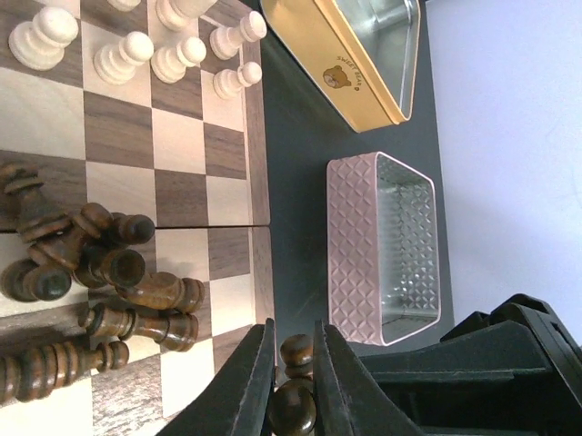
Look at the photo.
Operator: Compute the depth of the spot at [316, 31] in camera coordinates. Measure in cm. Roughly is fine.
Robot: 28 centimetres.
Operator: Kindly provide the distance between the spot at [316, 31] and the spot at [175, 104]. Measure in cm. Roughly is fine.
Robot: 16 centimetres.
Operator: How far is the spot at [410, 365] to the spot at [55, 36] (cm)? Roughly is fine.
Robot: 16 centimetres.
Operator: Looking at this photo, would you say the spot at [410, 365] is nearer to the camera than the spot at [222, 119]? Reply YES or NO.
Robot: YES.
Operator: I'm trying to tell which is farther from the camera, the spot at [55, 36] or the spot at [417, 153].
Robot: The spot at [417, 153].
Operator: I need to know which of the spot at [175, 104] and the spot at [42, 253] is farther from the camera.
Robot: The spot at [175, 104].
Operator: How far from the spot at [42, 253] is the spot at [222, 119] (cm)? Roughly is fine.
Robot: 12 centimetres.
